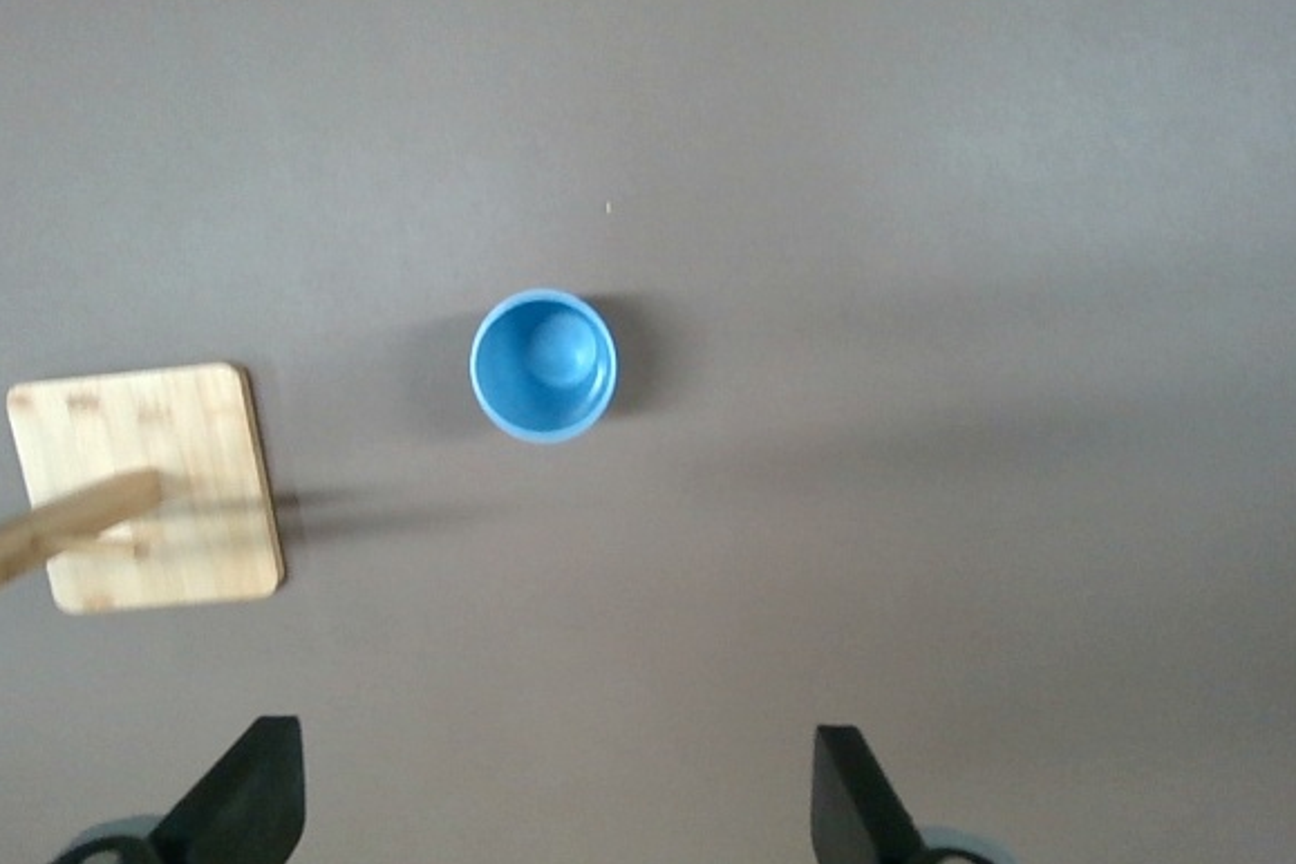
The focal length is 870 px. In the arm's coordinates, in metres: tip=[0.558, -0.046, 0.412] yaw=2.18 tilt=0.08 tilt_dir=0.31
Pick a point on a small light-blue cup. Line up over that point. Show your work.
Small light-blue cup: pixel (545, 352)
Going straight down, the gripper lands at: (613, 436)
Error right in the picture ≈ -0.044 m
Error up in the picture ≈ 0.056 m
Picture right, in the arm's axes = (cos(yaw), sin(yaw)) = (cos(2.18), sin(2.18)) = (-0.572, 0.820)
Picture up, in the arm's axes = (-sin(yaw), cos(yaw)) = (-0.820, -0.572)
Move = error right × picture right + error up × picture up = -0.044 × (-0.572, 0.820) + 0.056 × (-0.820, -0.572) = (-0.021, -0.068) m
Goal = tip + move = (0.558, -0.046) + (-0.021, -0.068) = (0.537, -0.114) m
Distance to move = √((-0.021)² + (-0.068)²) = 0.071 m
Lined up to begin with (within 0.02 m)? 0.071 ≥ 0.02, so no
